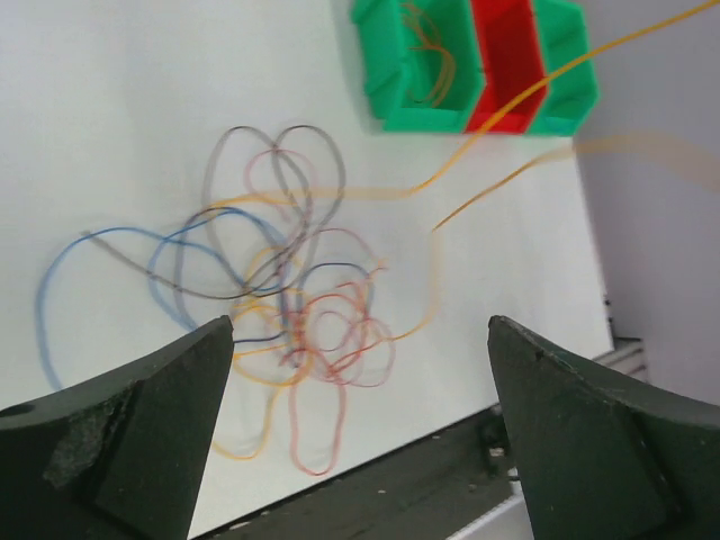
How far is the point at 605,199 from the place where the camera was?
77.8 cm

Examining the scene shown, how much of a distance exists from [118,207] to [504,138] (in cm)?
52.0

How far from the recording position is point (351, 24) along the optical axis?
1.723 ft

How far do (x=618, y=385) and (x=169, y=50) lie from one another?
463mm

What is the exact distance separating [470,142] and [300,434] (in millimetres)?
439

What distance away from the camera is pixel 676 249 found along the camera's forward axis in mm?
697

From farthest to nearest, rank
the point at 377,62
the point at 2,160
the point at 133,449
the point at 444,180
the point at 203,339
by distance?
the point at 444,180, the point at 377,62, the point at 2,160, the point at 203,339, the point at 133,449

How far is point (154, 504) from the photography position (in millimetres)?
94

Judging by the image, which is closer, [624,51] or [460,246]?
[460,246]

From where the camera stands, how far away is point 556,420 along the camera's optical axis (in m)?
0.097

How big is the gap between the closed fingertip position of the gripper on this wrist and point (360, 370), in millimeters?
344

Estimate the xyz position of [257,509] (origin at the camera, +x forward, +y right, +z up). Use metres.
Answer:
(0.408, -0.100, -0.221)

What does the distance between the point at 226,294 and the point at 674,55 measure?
2.416 ft

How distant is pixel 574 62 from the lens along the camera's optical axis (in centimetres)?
65.2

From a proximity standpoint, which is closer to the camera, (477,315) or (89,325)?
(89,325)

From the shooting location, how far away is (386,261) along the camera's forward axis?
0.515 metres

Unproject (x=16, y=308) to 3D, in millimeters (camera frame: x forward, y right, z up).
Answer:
(332, -265, -27)

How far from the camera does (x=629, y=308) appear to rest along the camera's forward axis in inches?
30.43

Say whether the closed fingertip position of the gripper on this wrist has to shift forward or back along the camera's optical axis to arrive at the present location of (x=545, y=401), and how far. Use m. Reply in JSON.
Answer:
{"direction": "back", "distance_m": 0.046}

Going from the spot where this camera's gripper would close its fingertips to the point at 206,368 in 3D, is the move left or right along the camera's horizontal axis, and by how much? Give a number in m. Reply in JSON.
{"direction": "left", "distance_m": 0.043}

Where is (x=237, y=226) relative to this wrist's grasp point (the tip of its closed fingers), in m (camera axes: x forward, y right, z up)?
(0.278, -0.121, 0.063)

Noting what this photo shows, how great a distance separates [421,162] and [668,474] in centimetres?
52.6

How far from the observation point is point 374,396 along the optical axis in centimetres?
48.6

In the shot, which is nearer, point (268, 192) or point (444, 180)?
point (268, 192)

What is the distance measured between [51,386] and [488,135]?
589mm

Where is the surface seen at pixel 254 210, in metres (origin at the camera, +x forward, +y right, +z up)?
(0.438, -0.109, 0.062)

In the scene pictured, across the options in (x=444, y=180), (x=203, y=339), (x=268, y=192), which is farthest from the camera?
(x=444, y=180)
